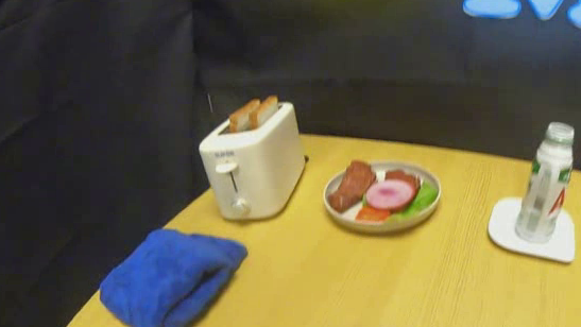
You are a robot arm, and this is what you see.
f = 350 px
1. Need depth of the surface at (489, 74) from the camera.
approximately 60.6 cm
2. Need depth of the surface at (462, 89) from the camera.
approximately 65.4 cm
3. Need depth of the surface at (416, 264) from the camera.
approximately 42.5 cm
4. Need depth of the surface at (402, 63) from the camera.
approximately 70.7 cm
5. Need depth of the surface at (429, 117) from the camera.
approximately 72.8 cm
